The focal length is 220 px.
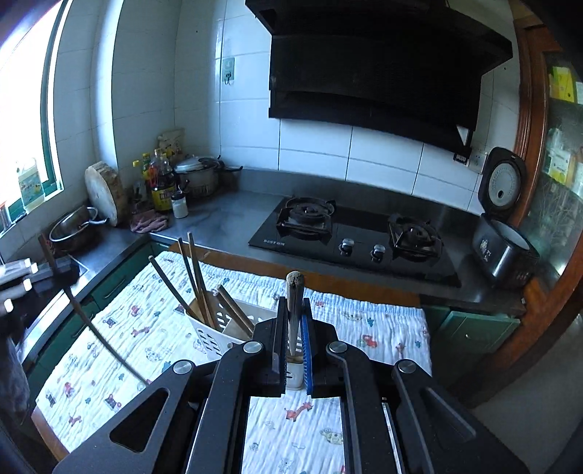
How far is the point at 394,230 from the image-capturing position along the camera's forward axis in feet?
2.637

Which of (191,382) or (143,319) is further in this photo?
(143,319)

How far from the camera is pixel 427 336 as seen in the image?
1.420 ft

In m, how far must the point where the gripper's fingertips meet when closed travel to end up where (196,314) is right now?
0.258

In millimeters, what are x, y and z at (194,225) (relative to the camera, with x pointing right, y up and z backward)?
(-376, 90, -822)

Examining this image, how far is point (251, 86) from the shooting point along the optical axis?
0.844 metres

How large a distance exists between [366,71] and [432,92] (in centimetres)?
27.6

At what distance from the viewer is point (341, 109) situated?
0.774 metres

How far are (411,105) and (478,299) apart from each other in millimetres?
752

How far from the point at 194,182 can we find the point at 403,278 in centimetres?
96.0

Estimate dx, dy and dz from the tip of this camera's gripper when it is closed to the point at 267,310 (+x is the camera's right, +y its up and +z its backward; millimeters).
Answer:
(-36, -55, -195)

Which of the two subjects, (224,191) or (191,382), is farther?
(224,191)

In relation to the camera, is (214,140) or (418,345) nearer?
(418,345)

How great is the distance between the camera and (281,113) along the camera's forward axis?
33.03 inches

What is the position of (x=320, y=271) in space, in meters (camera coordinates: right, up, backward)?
(0.088, -0.067, -0.648)

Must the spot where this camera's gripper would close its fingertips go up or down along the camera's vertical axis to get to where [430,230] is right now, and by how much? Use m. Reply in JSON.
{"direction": "up", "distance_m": 0.108}

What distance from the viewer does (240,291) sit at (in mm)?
540

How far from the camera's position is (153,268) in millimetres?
581

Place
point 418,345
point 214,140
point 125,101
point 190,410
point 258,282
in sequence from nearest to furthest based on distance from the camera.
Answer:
point 190,410 < point 418,345 < point 258,282 < point 125,101 < point 214,140

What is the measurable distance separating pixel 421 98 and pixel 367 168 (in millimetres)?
415

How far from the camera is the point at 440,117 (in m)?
0.631

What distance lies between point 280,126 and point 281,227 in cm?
49.7

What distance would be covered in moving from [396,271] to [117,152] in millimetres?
1251

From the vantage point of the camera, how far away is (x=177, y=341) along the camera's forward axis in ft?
1.317

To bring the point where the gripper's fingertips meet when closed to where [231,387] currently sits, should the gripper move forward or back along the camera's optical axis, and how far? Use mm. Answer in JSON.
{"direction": "back", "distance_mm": 68}

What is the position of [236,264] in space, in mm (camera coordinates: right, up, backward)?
(-155, -46, -626)

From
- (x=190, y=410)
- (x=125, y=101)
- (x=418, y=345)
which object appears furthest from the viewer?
(x=125, y=101)
